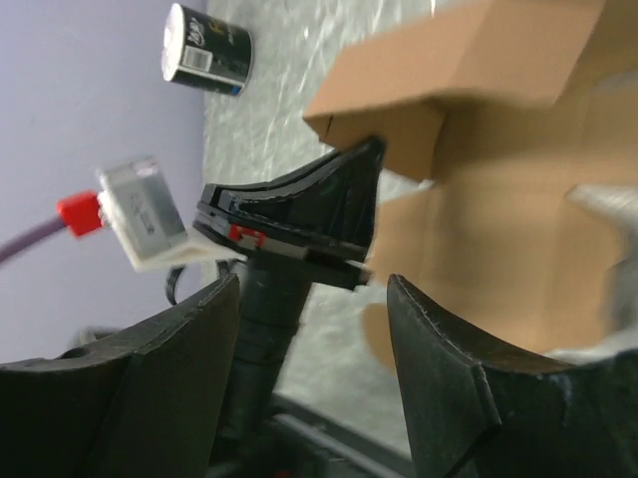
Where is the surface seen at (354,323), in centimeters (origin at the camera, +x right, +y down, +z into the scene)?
(2.7, 8.3, 37.7)

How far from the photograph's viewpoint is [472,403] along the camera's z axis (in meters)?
0.061

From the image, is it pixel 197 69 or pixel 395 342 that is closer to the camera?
pixel 395 342

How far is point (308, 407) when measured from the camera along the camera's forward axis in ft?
1.416

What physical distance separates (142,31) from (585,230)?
30.18 inches

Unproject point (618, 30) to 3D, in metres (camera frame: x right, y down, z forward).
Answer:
(0.162, -0.115, 0.215)

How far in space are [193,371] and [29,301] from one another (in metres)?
0.631

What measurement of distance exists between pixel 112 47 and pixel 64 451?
77.9 cm

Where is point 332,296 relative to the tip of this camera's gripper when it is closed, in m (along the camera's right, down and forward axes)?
(0.012, 0.043, 0.255)

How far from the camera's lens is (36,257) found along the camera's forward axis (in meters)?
0.583

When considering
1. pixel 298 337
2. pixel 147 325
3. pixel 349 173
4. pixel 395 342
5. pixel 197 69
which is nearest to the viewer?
pixel 147 325

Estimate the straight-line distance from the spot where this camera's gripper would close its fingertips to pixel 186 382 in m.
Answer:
0.064

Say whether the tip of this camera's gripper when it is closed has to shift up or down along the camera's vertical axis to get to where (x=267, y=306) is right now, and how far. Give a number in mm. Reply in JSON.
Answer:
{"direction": "down", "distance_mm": 21}

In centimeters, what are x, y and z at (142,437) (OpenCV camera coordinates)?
(-3.4, 3.7, 7.2)

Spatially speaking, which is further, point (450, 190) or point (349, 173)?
point (450, 190)

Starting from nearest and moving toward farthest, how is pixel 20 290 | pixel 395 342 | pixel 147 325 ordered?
1. pixel 147 325
2. pixel 395 342
3. pixel 20 290

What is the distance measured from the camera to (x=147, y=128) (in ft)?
2.269

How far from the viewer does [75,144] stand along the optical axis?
624 millimetres

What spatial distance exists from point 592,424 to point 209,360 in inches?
3.70

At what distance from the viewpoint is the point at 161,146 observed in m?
0.705

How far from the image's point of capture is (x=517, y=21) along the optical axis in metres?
0.152

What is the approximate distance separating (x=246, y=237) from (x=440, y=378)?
0.138 m

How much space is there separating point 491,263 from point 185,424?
0.231 meters

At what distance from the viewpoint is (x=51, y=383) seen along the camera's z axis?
0.049 m

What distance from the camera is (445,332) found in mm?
90

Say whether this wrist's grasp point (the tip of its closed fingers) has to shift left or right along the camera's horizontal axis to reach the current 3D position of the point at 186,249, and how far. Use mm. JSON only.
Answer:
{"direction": "left", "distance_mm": 61}

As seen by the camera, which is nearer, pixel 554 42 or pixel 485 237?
pixel 554 42
